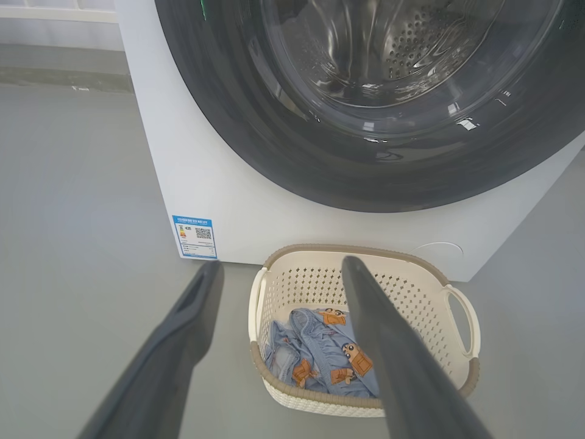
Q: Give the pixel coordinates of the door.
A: <242, 122>
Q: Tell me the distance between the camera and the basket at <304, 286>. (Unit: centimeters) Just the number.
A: 51.0
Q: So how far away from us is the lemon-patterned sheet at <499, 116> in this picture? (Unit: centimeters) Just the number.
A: Not visible.
